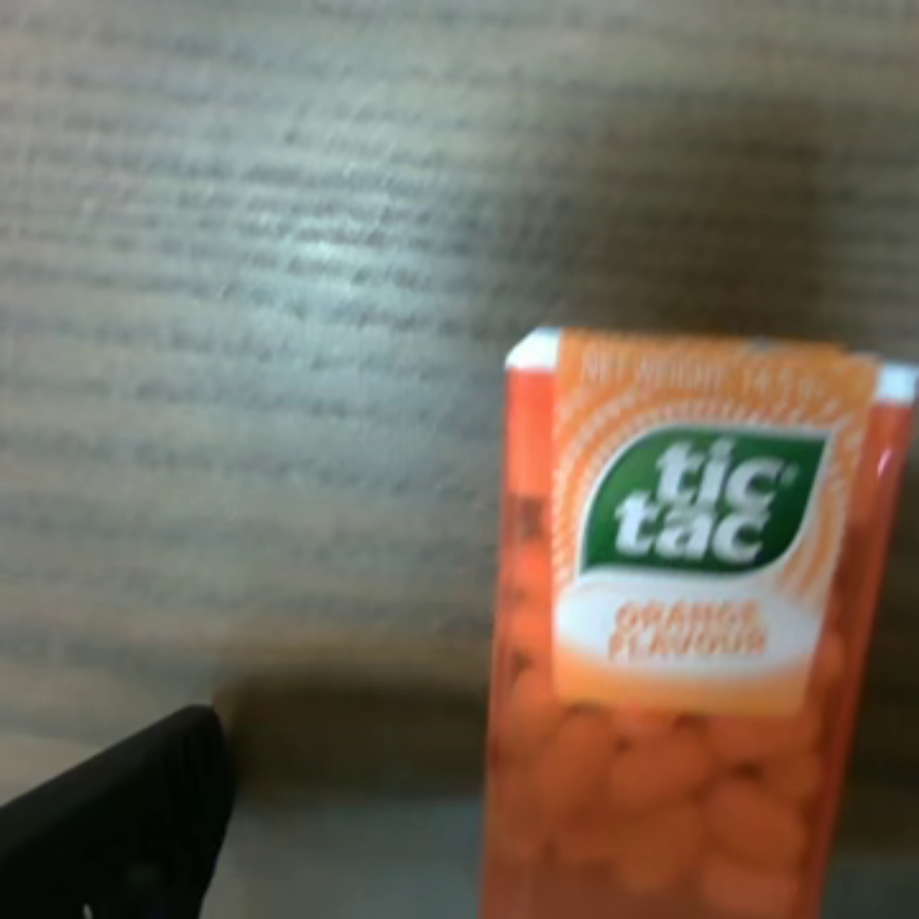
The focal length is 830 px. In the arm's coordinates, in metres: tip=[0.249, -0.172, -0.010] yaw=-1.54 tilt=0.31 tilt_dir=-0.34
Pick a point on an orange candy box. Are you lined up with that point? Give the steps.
Orange candy box: pixel (693, 667)
Spot straight below the gripper: (583, 767)
Gap right in the picture ≈ 0.008 m
Gap up in the picture ≈ 0.024 m
Picture right, in the arm's axes = (cos(yaw), sin(yaw)) = (cos(-1.54), sin(-1.54)) = (0.031, -1.000)
Picture up, in the arm's axes = (-sin(yaw), cos(yaw)) = (1.000, 0.031)
Move = gap right × picture right + gap up × picture up = 0.008 × (0.031, -1.000) + 0.024 × (1.000, 0.031) = (0.024, -0.007) m
Goal = tip + move = (0.249, -0.172) + (0.024, -0.007) = (0.273, -0.179) m
Length of the move = √(0.024² + (-0.007)²) = 0.025 m
Lined up (within 0.02 m)? 0.025 ≥ 0.02, so no
